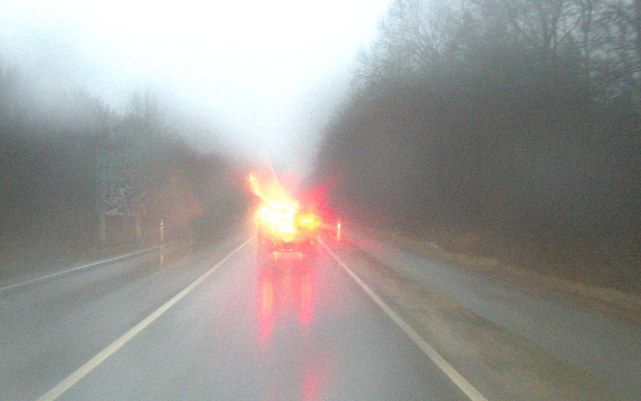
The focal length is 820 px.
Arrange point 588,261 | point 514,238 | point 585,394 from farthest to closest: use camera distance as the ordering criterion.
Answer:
point 514,238 > point 588,261 > point 585,394

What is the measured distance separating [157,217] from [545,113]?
1842 centimetres

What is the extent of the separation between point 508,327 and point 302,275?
41.4 ft

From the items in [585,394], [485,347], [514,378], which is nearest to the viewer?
[585,394]

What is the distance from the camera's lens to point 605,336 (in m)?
10.0

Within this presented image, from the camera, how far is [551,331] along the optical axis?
34.1 feet

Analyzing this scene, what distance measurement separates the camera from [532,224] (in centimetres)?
3104

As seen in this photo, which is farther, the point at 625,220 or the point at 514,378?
the point at 625,220

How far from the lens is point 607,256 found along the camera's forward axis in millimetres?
25136

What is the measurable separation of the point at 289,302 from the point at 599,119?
38.8 ft

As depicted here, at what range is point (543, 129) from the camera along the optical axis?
30427 mm

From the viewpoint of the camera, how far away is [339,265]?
2272cm

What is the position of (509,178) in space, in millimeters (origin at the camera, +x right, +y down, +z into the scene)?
(8371, -907, 36477)

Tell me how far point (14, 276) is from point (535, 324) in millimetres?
12566

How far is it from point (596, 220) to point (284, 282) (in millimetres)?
9604

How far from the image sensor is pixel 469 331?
1086 centimetres

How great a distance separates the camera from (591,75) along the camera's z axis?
79.4 ft

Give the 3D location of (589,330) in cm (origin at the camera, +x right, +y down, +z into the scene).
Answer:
(342, 157, 1049)

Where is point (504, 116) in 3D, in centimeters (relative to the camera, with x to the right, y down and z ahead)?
(814, -353, 3657)

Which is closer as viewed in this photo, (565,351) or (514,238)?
(565,351)

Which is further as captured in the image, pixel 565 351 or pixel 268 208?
pixel 268 208

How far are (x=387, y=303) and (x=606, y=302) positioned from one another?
11.7ft

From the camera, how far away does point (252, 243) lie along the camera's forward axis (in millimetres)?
22685
